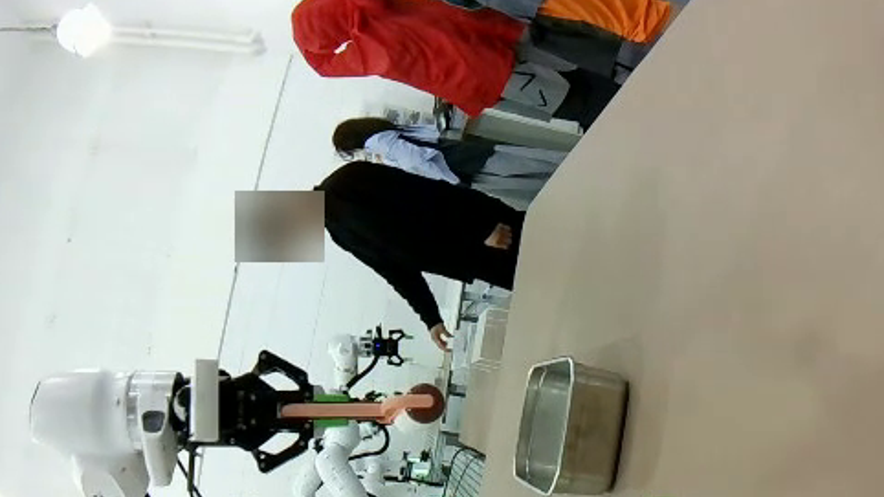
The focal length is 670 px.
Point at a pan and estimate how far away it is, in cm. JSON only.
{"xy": [573, 428], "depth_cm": 55.0}
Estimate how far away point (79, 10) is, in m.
3.783
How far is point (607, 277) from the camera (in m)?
0.700
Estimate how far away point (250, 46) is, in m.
4.427
